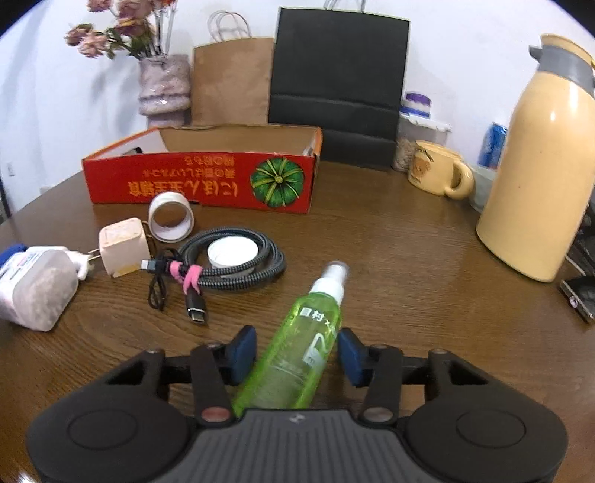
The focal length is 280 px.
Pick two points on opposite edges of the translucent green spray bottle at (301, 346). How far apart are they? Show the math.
True size ≈ 2.8 cm
Edges: (277, 331), (327, 363)
Size in pixels = √((327 - 277)² + (363 - 331)²) = 59 px
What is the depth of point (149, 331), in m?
0.161
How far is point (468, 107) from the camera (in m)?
0.469
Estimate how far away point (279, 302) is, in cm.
19.5
